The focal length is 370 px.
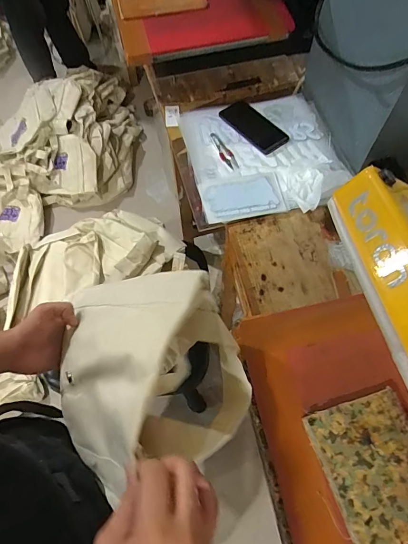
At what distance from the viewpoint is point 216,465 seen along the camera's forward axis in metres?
1.27

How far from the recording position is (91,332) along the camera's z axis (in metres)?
0.43

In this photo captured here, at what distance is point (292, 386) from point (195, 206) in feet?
1.31

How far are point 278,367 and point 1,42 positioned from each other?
7.951ft

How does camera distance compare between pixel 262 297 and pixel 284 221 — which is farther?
pixel 284 221

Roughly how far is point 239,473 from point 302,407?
0.94 m

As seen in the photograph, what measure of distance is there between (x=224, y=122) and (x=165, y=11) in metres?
0.32

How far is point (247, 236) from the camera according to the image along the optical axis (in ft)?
2.31

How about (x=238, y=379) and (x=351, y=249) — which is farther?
(x=238, y=379)

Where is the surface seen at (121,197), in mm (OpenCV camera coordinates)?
(-385, -350, 1706)

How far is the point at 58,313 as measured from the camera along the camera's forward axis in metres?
0.47

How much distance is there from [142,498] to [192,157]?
66.6 centimetres

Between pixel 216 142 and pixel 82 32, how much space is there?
6.087ft

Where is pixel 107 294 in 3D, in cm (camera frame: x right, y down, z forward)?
(-12.2, 2.9, 46.4)

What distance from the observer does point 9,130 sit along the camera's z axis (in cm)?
174.1

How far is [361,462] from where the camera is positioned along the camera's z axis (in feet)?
1.28

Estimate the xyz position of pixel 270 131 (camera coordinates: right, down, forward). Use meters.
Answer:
(0.148, -0.313, 0.816)

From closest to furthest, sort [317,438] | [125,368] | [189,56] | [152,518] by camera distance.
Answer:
[152,518] < [125,368] < [317,438] < [189,56]

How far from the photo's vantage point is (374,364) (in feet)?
1.46

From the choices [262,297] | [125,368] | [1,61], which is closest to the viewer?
[125,368]

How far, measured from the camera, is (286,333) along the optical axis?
472mm

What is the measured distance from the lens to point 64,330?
18.68 inches

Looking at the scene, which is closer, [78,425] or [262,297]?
[78,425]
